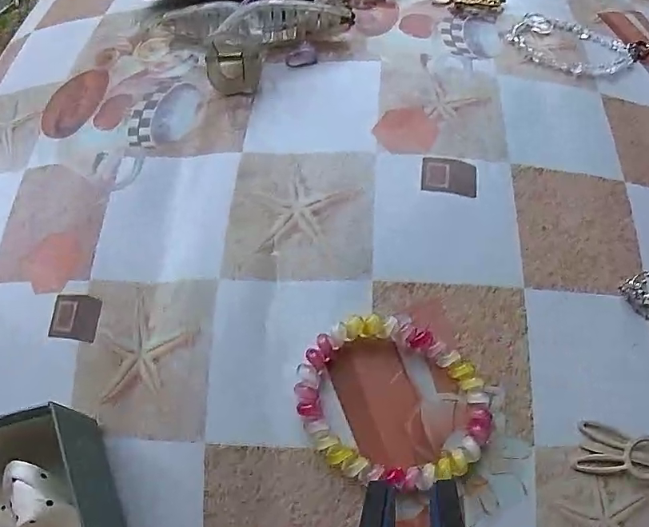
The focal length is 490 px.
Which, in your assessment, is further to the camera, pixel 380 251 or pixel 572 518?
pixel 380 251

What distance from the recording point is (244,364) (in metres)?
0.188

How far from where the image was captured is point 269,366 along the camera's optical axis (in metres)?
0.188

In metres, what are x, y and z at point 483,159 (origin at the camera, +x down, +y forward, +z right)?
(-0.052, 0.226, 0.074)

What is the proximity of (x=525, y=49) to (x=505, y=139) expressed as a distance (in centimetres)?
8.2

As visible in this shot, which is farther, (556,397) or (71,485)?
(556,397)

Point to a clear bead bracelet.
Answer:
[568, 46]

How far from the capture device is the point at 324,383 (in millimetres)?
184

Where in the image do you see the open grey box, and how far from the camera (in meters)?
(85,462), 0.153 meters

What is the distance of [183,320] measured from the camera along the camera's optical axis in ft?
0.648

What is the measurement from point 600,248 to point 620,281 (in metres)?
0.019

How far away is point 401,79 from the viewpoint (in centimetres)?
25.1

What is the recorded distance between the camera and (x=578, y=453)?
166 millimetres

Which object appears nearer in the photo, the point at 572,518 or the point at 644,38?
the point at 572,518

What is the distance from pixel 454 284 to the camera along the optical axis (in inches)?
7.83

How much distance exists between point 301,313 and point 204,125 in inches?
4.52

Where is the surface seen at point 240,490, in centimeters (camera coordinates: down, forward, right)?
(8.2, 16.8, -3.4)

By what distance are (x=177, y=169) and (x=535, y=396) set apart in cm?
19.1

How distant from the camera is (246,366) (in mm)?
188
